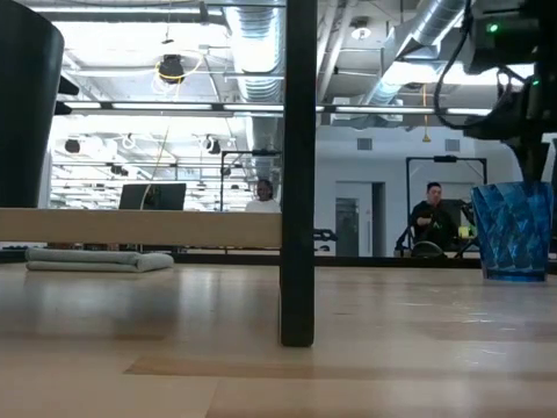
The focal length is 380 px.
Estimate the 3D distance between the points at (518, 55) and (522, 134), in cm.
8.7
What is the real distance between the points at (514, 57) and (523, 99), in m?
0.064
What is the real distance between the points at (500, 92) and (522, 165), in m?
0.102
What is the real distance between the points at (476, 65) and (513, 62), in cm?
3.7
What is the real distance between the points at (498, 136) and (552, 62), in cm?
9.5
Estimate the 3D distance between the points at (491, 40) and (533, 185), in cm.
17.9
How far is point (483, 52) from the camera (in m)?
0.424
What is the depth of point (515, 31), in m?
0.408
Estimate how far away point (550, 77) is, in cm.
41.5
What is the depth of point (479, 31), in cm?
41.6
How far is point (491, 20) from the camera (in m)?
0.416
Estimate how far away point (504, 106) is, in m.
0.487
